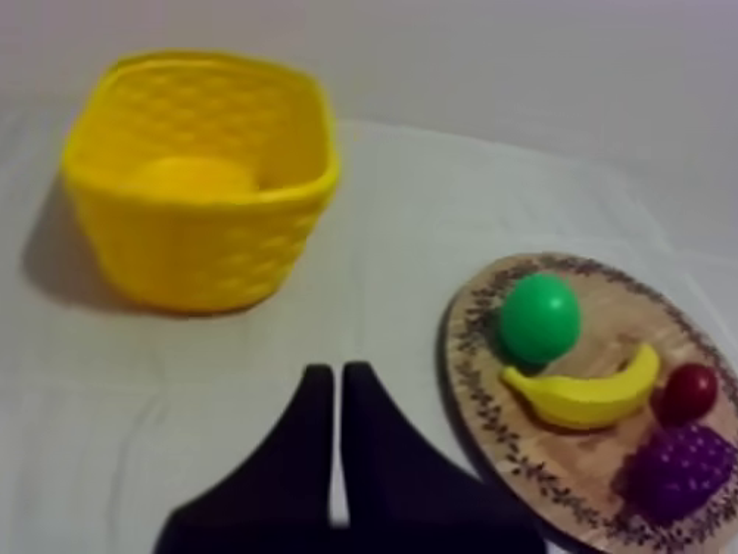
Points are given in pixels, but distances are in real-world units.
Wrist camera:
point-to-point distance the spot at pixel (311,330)–the spot at pixel (5,376)	0.229 m.
point-to-point distance the spot at pixel (168,84)–the spot at pixel (33,320)	0.246 m.
point-to-point distance the spot at pixel (464,372)–the spot at pixel (566,127)	0.481 m.
camera-nearest of the spot at pixel (5,376) and the spot at pixel (566,127)	The spot at pixel (5,376).
viewer distance to the spot at pixel (464,372)	0.409 m.
the spot at pixel (168,84) distance to camera	0.478 m.
estimated depth of the spot at pixel (311,330)	0.427 m.
sensor-to-spot at pixel (466,155) distance	0.707 m.
